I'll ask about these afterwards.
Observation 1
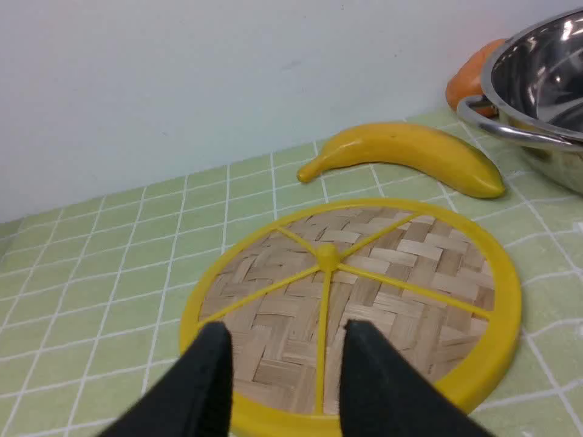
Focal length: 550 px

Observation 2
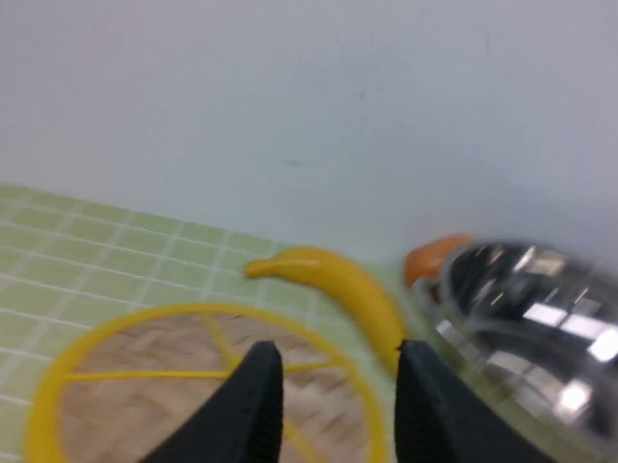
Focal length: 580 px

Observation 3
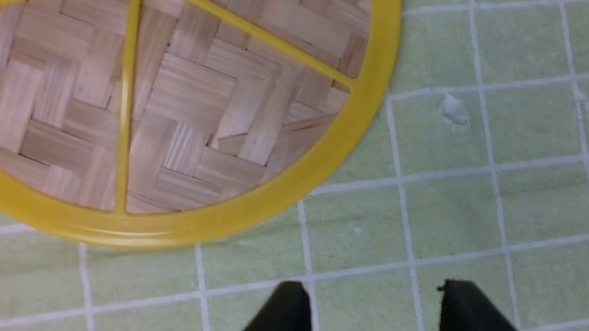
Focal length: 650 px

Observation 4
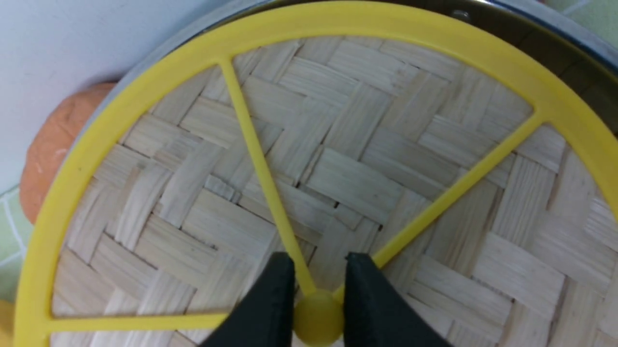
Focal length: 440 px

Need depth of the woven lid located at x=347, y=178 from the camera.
About 11.9 cm.
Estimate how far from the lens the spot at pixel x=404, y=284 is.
About 11.6 cm.
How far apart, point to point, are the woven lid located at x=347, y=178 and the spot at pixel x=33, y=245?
About 9.3 cm.
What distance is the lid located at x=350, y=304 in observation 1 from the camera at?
About 32.4 cm.
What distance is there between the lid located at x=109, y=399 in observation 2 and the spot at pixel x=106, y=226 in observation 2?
About 21.8 cm.
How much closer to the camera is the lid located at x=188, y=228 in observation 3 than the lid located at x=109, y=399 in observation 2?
4.7 cm.
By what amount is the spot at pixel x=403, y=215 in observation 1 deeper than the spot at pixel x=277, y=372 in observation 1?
About 9.0 cm.
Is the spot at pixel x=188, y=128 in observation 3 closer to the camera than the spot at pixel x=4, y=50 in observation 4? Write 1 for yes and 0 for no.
0
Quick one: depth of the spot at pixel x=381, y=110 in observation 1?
About 55.6 cm.
